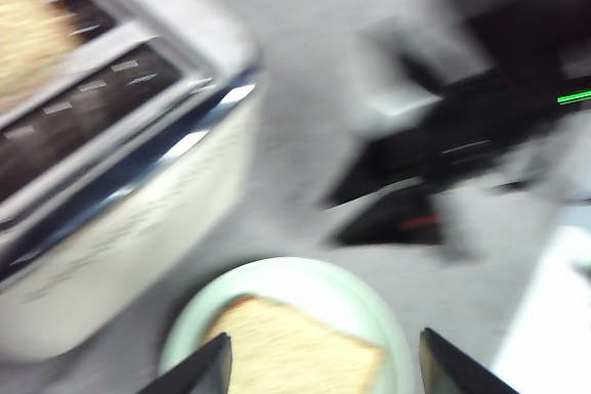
In the image, the sideways direction away from the toaster for the gripper is right.
If the robot picked up the pale mint-green plate at x=315, y=287, it would carry it to the toaster by moving it to the left in the frame.
If the slice were picked up and set down at the toaster, it would have traveled across the image to the left.
In this shot, the vertical image direction of the pale mint-green plate at x=315, y=287 with respect to the toaster is down.
The way the pale mint-green plate at x=315, y=287 must go, vertically in the frame, to land at the slice is down.
Along the camera's depth axis, the slice relative to the toaster is farther.
the pale mint-green plate at x=315, y=287 is the destination; in depth from the camera, the toaster goes farther
